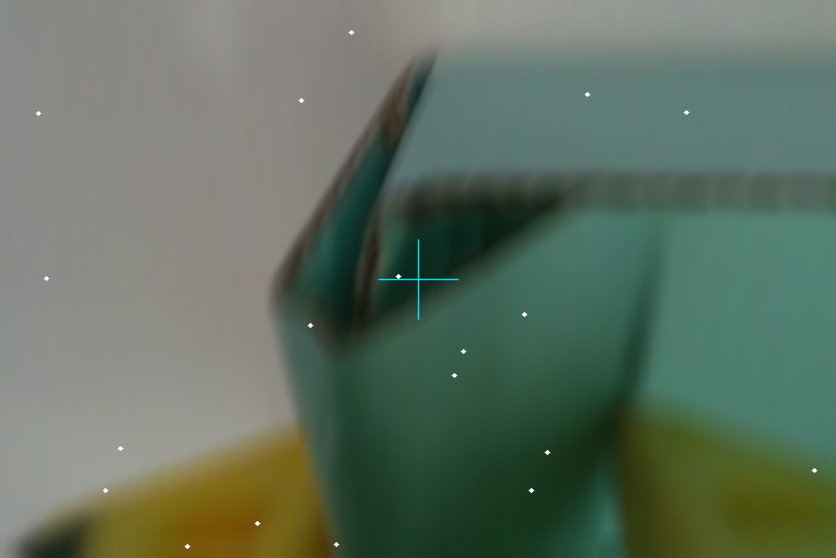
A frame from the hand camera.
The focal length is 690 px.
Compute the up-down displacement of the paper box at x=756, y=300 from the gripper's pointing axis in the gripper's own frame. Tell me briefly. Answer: A correction of 1.7 centimetres up.
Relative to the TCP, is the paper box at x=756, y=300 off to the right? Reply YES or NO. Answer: YES
